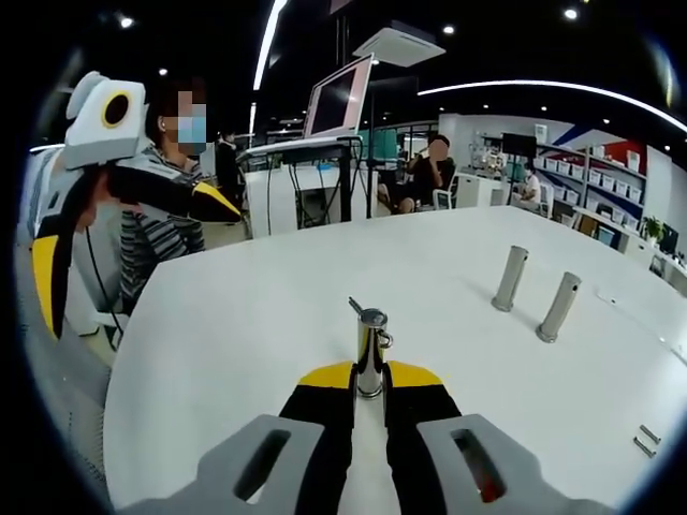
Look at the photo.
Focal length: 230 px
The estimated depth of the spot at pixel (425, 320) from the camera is 19.1 cm.
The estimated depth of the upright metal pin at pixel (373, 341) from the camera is 10.2 cm.
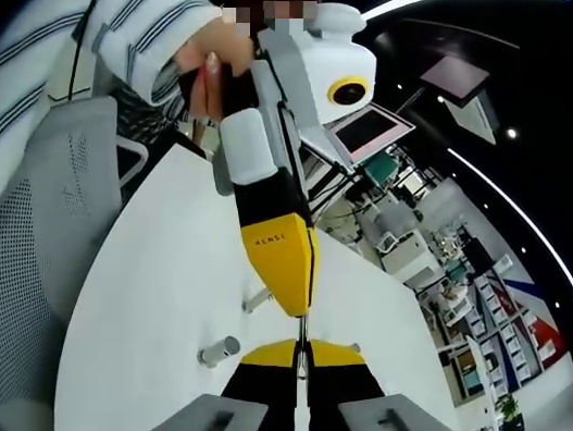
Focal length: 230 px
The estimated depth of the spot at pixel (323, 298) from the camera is 46.2 cm.
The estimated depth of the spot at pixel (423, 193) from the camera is 543.0 cm.
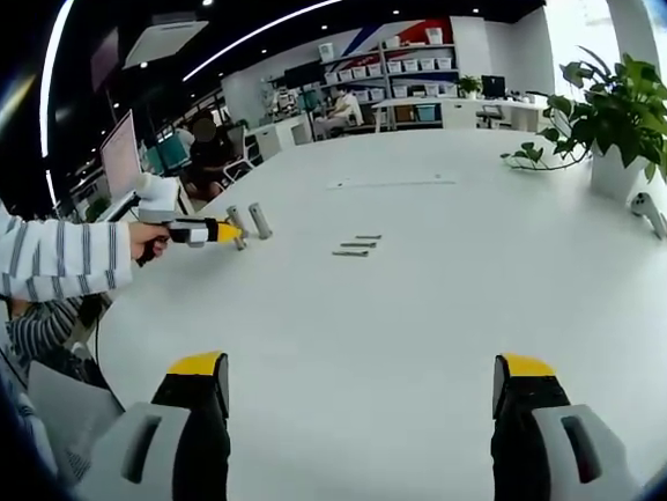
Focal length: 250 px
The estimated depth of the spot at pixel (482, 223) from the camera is 32.0 cm.
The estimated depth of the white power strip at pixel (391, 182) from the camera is 50.8 cm.
